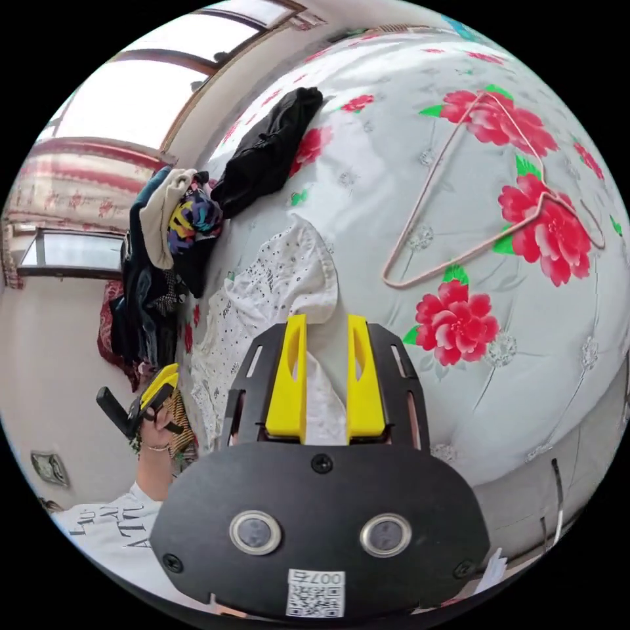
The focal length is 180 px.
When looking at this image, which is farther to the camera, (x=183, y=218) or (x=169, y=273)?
(x=169, y=273)

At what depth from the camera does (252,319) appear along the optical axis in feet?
1.087

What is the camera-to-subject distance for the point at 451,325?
152 mm

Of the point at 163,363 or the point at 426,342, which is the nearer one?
the point at 426,342

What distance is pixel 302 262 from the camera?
0.849 feet

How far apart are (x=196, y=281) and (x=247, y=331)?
35.9 centimetres

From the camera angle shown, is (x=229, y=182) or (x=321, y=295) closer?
(x=321, y=295)

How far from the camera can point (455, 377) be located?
0.145 metres

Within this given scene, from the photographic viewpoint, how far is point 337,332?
0.232 metres

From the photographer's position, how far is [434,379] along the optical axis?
15.7cm

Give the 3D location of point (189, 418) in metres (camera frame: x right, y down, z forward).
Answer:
(-0.622, 0.489, 0.736)

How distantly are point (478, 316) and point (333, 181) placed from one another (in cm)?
27.3

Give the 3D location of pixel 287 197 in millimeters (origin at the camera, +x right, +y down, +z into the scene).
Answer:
(-49, -236, 308)

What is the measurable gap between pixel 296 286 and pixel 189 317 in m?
0.651

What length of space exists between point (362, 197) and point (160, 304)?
844 mm

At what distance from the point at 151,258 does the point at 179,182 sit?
0.828ft

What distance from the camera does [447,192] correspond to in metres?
0.145

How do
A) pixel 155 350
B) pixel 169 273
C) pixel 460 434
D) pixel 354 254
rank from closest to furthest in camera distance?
pixel 460 434
pixel 354 254
pixel 169 273
pixel 155 350

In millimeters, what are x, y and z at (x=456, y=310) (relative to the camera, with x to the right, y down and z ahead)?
(139, -11, 149)

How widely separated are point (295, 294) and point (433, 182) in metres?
0.233

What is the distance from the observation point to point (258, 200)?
0.373m

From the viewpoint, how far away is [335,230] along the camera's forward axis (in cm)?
23.9

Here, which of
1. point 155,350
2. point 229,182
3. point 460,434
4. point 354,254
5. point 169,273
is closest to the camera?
point 460,434
